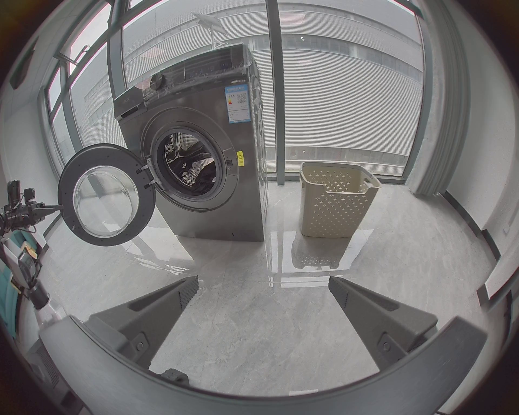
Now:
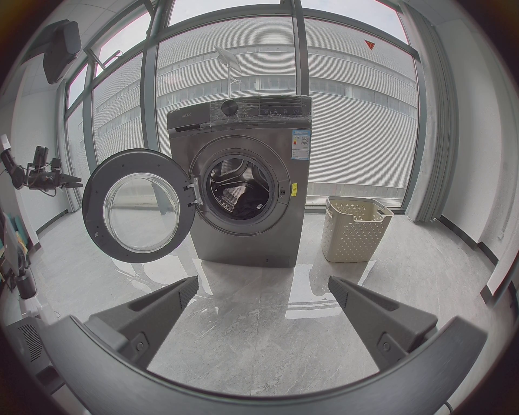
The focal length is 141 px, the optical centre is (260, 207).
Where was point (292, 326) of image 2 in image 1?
[250, 304]
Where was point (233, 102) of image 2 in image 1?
[160, 75]
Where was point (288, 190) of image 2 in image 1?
[235, 160]
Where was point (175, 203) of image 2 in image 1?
[131, 187]
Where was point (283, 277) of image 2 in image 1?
[250, 251]
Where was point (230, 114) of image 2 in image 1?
[158, 89]
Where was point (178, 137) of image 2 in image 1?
[126, 122]
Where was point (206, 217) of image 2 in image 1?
[168, 195]
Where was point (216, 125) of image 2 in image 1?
[150, 103]
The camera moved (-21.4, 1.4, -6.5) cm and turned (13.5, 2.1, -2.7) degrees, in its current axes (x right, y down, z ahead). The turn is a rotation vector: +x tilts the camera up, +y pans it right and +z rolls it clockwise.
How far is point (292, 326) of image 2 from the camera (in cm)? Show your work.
Same point in image 1: (250, 304)
Lens distortion: too large to triangulate
Depth by eye ≈ 46.9 cm
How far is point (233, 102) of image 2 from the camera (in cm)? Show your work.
Same point in image 1: (160, 75)
Lens distortion: too large to triangulate
Depth by eye ≈ 42.3 cm
